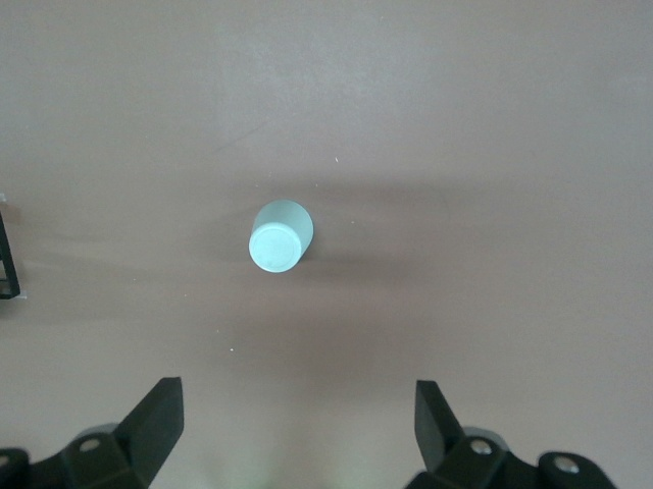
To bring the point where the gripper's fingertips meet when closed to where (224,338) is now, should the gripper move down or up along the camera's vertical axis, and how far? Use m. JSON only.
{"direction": "down", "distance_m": 0.070}

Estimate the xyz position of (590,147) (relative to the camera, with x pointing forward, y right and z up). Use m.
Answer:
(0.470, 0.314, 0.119)

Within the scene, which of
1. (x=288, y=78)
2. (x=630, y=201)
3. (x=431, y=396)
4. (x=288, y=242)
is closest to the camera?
(x=431, y=396)

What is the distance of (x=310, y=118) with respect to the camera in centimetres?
46.3

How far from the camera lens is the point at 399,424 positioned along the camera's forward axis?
589 millimetres

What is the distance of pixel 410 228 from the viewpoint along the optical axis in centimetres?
50.2

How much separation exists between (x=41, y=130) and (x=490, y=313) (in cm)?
61.3

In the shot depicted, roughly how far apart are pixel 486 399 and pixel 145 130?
588mm

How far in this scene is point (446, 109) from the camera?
45.9 cm

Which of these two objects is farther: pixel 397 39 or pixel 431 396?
pixel 397 39

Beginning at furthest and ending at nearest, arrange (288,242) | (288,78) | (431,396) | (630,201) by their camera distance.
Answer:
(630,201) > (288,78) > (288,242) > (431,396)

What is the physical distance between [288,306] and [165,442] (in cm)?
40.0

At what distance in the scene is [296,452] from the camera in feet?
1.988

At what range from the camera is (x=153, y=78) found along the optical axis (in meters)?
0.451

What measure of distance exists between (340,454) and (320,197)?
402 millimetres

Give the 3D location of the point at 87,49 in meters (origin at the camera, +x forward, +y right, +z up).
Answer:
(0.442, -0.274, 0.223)

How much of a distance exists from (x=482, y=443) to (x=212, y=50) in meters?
0.468

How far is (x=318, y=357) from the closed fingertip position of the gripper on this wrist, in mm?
404

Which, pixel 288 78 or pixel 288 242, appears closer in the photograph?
pixel 288 242

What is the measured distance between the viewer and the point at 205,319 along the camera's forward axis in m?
0.541

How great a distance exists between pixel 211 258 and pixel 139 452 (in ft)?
1.345

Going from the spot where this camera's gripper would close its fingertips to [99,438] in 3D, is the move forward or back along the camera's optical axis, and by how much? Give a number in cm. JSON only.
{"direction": "back", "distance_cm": 3.8}

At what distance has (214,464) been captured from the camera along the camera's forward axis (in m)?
0.614

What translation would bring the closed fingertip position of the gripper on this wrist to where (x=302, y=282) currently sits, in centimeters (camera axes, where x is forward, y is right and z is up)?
(36.0, -2.4, 1.1)

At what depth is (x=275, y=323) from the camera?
1.777ft

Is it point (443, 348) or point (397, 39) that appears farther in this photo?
point (443, 348)

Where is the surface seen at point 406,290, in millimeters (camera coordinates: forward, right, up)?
(526, 103, -60)
